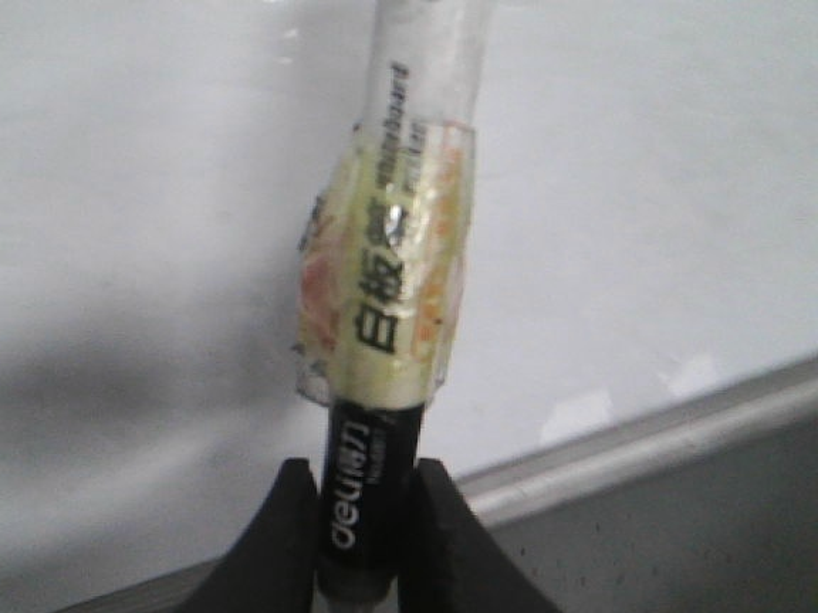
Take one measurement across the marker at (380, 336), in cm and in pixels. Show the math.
Real size ≈ 2.2 cm
Endpoints: (300, 326), (451, 345)
Size in the image = √((451 − 300)² + (345 − 326)²) = 152 px
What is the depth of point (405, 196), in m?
0.090
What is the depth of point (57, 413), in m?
0.159
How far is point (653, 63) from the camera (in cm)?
15.0
